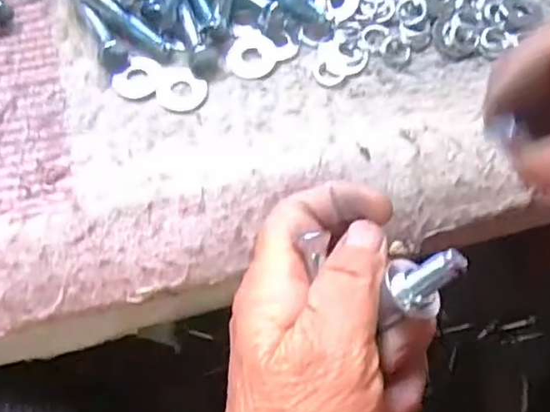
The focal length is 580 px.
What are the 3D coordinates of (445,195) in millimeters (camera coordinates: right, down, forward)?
(69, -4, 237)

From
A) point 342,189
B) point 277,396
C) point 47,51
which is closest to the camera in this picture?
point 277,396

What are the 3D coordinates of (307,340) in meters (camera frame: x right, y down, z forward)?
(0.009, 0.040, 0.173)

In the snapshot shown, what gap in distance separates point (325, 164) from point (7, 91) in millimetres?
139

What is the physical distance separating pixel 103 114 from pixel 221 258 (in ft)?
0.27

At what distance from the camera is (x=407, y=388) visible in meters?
0.20

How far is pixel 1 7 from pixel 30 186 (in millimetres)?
91

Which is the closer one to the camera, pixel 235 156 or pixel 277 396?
pixel 277 396

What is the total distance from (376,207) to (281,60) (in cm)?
9.4

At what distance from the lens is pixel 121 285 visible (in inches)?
8.63

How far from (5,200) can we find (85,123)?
0.152ft

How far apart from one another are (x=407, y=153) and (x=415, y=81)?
4.3 centimetres

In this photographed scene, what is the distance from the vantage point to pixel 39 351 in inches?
9.04

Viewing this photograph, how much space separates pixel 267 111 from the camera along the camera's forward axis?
25.1cm

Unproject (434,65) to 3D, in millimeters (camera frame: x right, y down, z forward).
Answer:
(72, -64, 269)

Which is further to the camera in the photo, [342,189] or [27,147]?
[27,147]

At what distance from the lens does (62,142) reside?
240 millimetres

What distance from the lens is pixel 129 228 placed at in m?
0.23

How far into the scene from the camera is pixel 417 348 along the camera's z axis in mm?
197

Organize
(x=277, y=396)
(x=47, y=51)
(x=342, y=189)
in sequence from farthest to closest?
1. (x=47, y=51)
2. (x=342, y=189)
3. (x=277, y=396)

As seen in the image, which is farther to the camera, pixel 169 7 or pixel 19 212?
pixel 169 7

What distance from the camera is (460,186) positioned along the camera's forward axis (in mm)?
238

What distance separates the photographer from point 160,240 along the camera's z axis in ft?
0.74
